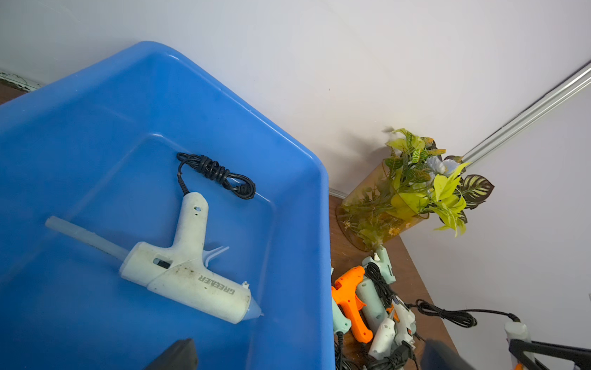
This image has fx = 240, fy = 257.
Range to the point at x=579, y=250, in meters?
0.494 meters

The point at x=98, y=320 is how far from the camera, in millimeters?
222 millimeters

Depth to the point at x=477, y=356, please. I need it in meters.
0.568 meters

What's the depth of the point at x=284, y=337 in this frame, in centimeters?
24.6 centimeters

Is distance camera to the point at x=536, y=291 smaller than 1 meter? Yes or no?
yes

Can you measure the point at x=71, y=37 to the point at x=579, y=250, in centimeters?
98.1 centimeters

